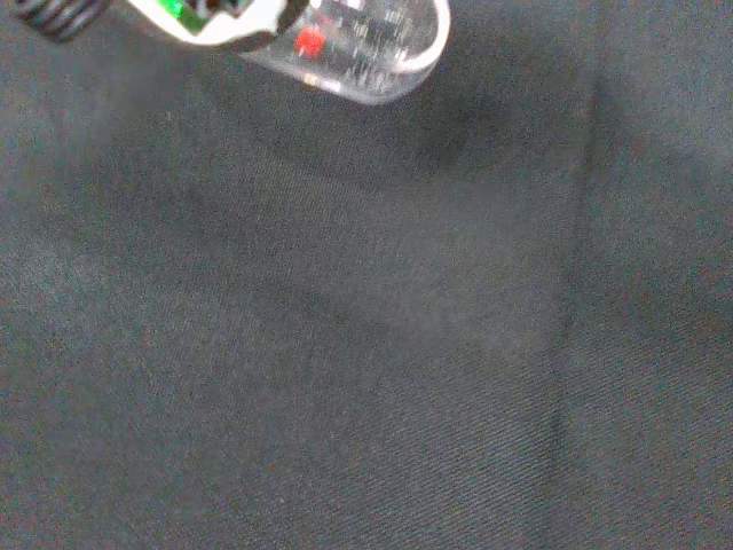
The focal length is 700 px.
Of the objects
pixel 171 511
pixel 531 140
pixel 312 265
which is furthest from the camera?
pixel 531 140

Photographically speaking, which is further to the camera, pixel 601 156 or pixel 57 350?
pixel 601 156

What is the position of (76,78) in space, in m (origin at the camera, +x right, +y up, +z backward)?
(-0.069, 0.047, -0.167)

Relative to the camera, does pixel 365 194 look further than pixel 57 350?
Yes

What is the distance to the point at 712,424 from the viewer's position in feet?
0.523

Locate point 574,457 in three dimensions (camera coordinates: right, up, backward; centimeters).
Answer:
(4.4, -3.9, -15.2)

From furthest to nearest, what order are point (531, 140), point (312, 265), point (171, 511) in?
point (531, 140) > point (312, 265) > point (171, 511)

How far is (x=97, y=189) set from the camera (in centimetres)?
15.8

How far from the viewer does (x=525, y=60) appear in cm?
18.9

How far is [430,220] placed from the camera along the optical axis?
167mm

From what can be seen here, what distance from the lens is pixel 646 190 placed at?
179mm

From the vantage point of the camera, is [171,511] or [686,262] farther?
[686,262]

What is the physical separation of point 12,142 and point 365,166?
8.0 centimetres

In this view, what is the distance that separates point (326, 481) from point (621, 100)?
126 millimetres

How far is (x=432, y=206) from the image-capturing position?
6.65 inches

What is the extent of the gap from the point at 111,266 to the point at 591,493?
11.4cm

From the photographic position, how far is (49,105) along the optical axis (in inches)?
6.44

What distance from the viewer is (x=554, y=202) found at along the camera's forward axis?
0.174 metres

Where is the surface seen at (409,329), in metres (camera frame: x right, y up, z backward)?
(0.009, -0.012, -0.157)

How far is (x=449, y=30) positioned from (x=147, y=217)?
0.094 metres

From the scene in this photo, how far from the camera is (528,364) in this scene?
0.158 m

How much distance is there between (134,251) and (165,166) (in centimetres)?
2.2

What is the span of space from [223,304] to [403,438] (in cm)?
4.8
